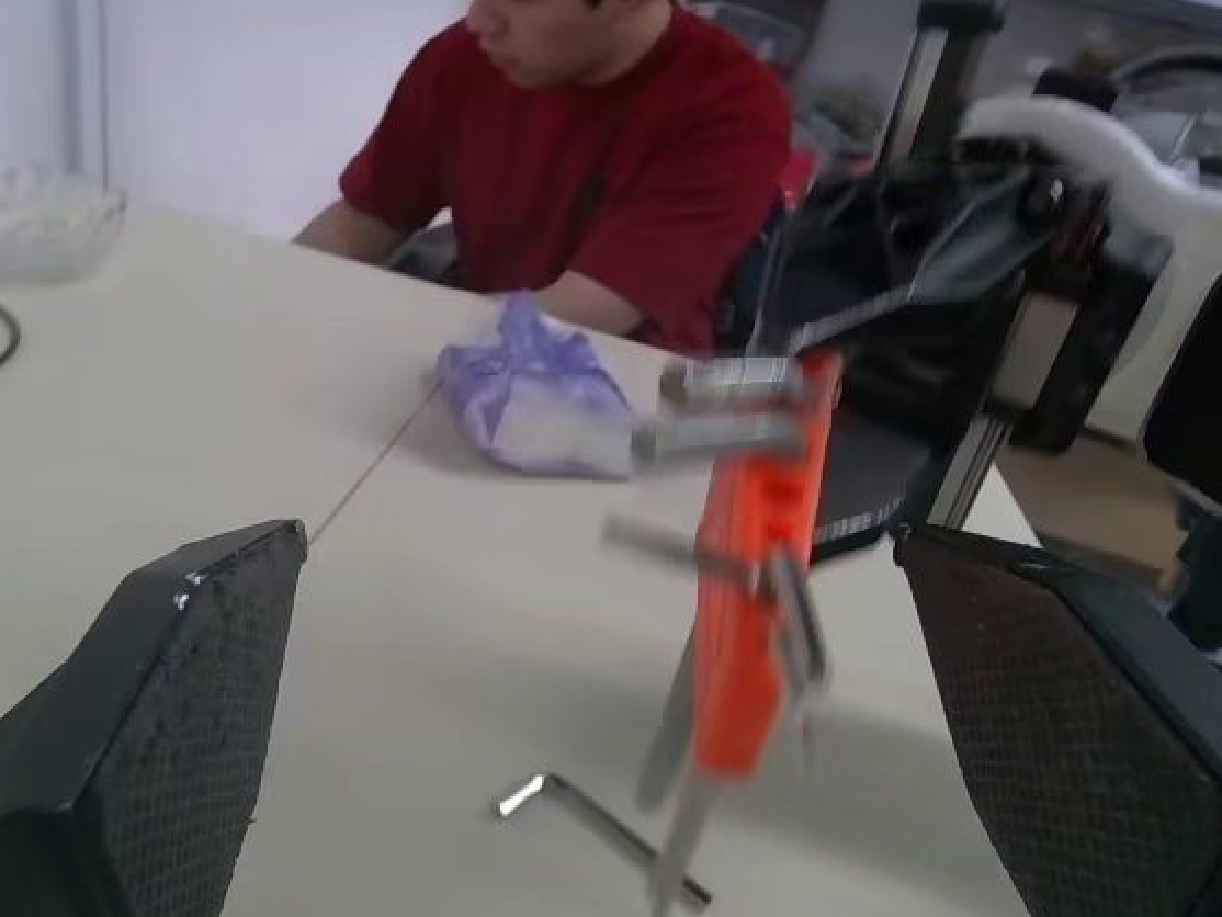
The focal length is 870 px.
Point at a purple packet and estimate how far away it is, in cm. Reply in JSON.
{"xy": [534, 389], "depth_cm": 44.7}
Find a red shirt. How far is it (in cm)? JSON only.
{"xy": [578, 139], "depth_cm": 85.1}
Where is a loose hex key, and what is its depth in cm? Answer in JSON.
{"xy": [593, 817], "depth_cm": 27.9}
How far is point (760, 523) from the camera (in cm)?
9.8
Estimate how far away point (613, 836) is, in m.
0.274
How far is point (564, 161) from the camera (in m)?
0.856
